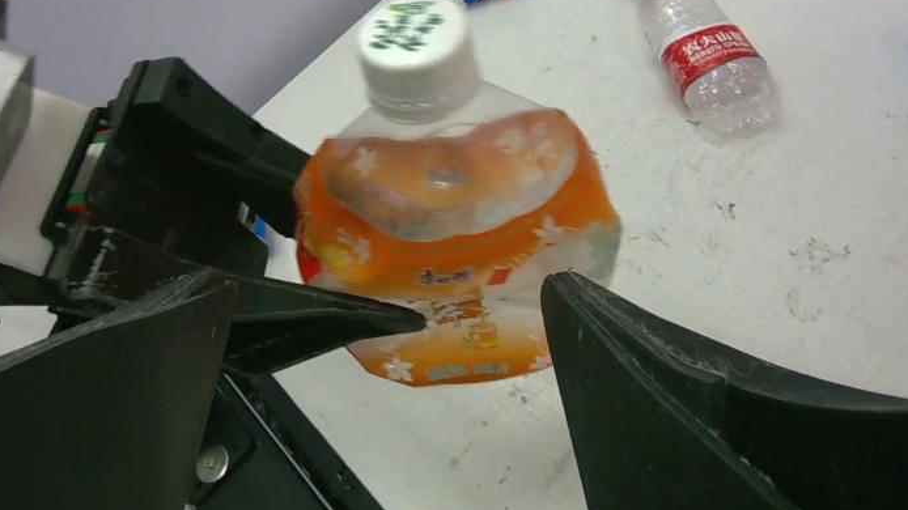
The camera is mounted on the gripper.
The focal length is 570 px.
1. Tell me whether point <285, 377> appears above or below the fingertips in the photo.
below
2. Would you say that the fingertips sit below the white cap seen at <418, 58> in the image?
yes
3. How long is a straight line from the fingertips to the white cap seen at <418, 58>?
57 millimeters
